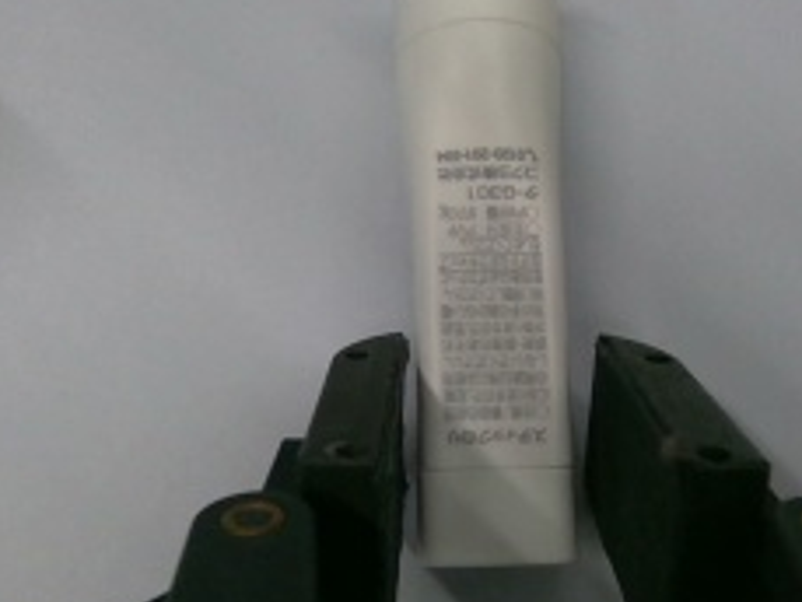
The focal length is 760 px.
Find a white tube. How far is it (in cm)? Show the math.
Location: (481, 215)
Endpoints: (413, 244), (560, 241)
Apparent size = sqrt((560 - 413)^2 + (244 - 241)^2) = 147 px
Real size: about 1.6 cm
Distance = focal length * real size / apparent size = 760 * 1.6 / 147 = 8.3 cm
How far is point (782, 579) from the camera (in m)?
0.062
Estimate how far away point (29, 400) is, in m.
0.119
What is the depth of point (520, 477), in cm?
8.1
